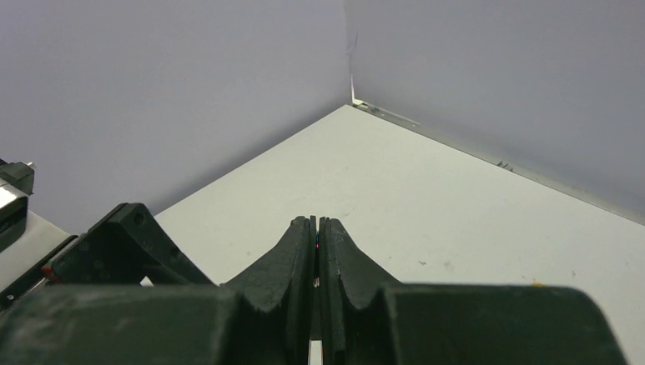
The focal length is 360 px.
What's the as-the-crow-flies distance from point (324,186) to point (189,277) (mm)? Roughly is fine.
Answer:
Roughly 495mm.
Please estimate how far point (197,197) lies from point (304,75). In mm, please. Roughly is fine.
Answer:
Roughly 369mm.
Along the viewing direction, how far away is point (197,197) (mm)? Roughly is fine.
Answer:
Roughly 743mm.
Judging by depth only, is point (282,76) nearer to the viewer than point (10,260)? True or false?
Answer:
False.
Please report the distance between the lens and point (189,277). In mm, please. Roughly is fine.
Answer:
Roughly 236mm.
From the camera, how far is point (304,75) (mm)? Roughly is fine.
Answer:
Roughly 846mm.
